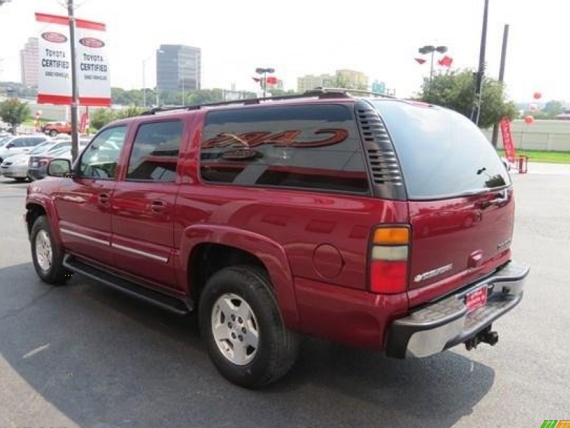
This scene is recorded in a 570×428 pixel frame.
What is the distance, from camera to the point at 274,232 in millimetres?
2942

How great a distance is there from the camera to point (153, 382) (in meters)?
3.34

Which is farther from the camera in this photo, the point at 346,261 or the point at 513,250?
the point at 513,250

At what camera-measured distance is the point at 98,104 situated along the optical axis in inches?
596

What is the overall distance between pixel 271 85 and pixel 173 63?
142 ft

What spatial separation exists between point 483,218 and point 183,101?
53855 mm

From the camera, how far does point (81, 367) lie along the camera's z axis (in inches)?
139

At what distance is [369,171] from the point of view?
2655mm

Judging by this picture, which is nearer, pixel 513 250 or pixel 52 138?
pixel 513 250

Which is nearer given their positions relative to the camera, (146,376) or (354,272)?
(354,272)

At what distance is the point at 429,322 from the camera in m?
2.63

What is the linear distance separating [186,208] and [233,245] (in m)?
0.59

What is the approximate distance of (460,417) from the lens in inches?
119

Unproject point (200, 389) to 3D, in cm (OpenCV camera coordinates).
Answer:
(-58, 120, 328)

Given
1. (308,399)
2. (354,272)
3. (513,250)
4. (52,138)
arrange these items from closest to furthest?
(354,272), (308,399), (513,250), (52,138)

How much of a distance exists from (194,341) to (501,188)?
2.70 meters

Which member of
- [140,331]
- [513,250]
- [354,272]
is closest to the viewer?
[354,272]

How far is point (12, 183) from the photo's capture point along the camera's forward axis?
1710 centimetres

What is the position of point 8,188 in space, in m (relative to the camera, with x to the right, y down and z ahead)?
(-9.18, -0.85, 15.48)

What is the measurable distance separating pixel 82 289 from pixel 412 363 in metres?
3.64

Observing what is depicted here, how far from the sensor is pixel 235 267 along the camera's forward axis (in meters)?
3.30

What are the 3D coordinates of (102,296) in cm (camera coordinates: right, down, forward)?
(-196, 89, 509)

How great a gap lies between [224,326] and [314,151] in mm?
1420
